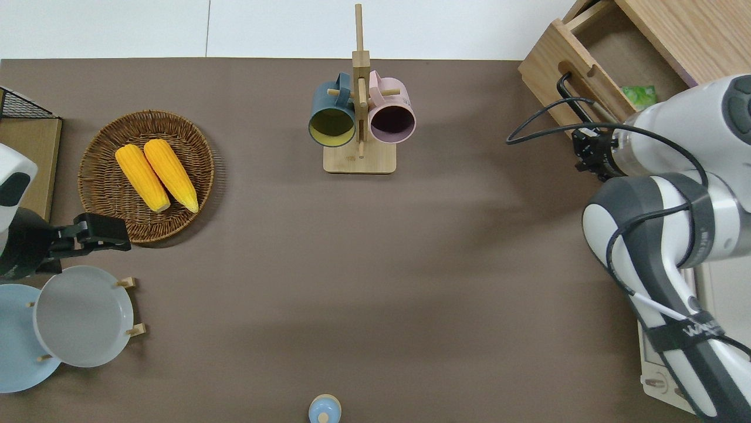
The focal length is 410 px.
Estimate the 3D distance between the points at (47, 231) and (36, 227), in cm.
1.4
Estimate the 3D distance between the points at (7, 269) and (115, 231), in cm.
10.9
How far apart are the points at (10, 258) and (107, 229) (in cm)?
9.1
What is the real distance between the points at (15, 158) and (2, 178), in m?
0.020
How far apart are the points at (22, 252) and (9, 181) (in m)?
0.075
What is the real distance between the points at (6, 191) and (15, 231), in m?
0.047
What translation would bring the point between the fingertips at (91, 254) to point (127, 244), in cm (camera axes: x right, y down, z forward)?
5.3, -1.4, -1.3
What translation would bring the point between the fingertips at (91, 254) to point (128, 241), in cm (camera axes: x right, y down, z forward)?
5.3, -1.7, -1.0
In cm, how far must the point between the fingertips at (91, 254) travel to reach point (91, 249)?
7.7
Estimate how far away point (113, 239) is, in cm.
45.8
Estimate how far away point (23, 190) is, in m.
0.356
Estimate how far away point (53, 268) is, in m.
0.508
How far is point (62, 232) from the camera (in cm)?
42.7
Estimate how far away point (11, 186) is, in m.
0.344
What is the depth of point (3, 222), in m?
0.346
